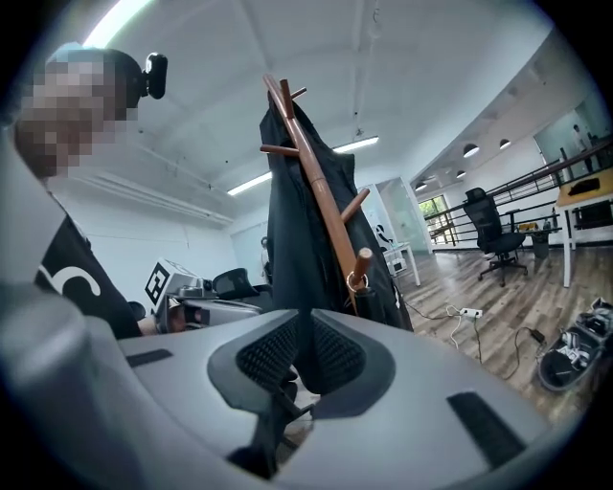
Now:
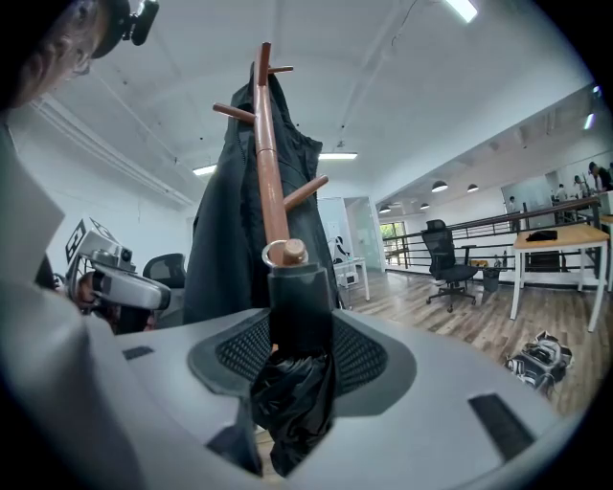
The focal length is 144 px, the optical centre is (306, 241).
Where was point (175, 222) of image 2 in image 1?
[222, 240]
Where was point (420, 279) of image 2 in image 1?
[469, 256]
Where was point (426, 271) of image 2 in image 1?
[475, 245]
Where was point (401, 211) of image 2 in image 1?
[438, 183]
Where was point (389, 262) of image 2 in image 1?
[436, 242]
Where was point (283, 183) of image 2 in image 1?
[337, 203]
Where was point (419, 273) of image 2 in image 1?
[467, 248]
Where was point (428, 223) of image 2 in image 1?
[467, 193]
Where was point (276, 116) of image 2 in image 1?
[311, 142]
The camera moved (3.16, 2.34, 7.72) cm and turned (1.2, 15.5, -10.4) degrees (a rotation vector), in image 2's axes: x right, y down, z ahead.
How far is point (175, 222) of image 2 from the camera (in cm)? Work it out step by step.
In image 1: (222, 240)
Lens distortion: too large to triangulate
Depth by eye ≈ 298.3 cm
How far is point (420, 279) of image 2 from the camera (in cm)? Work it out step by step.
In image 1: (469, 256)
Lens distortion: too large to triangulate
Depth by eye ≈ 256.8 cm
